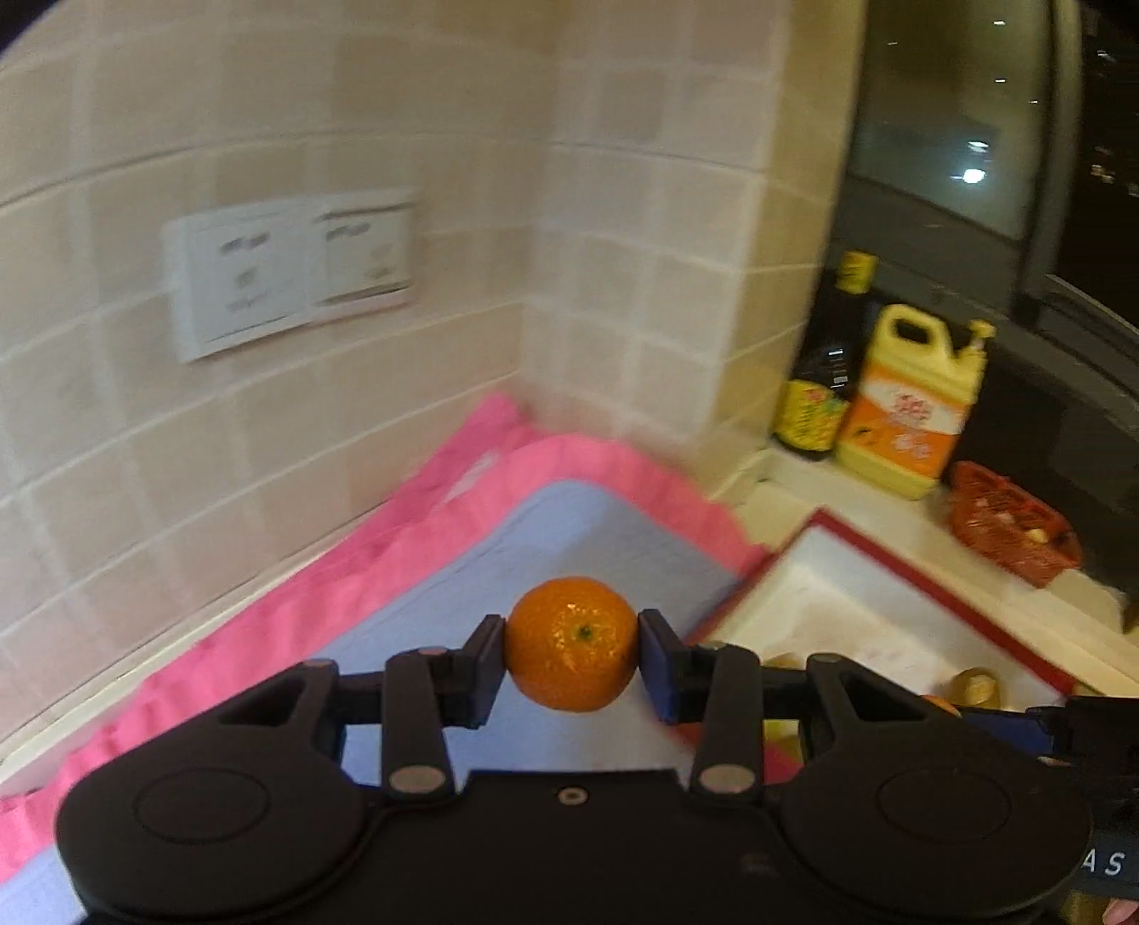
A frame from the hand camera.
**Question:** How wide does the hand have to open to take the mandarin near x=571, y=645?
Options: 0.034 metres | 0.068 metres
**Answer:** 0.034 metres

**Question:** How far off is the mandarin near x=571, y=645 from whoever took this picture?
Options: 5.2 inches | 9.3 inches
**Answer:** 5.2 inches

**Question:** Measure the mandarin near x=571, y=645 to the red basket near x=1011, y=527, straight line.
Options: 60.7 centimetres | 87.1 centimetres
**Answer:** 60.7 centimetres

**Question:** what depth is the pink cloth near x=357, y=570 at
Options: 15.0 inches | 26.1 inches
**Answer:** 15.0 inches

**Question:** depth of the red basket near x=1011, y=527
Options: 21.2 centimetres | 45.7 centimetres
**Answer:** 45.7 centimetres

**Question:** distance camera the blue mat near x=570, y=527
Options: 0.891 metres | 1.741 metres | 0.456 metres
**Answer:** 0.456 metres

